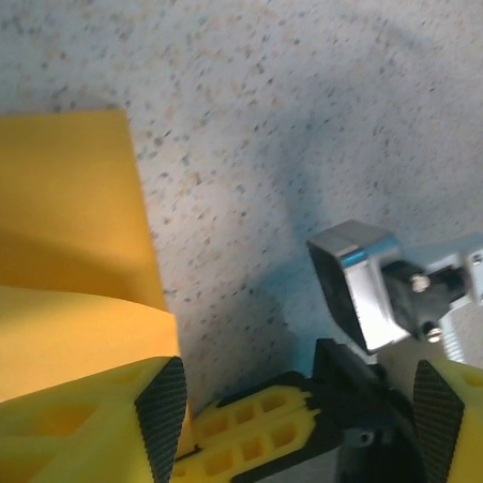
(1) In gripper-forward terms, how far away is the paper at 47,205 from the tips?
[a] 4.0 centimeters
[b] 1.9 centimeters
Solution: a
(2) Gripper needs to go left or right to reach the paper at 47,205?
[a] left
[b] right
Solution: a
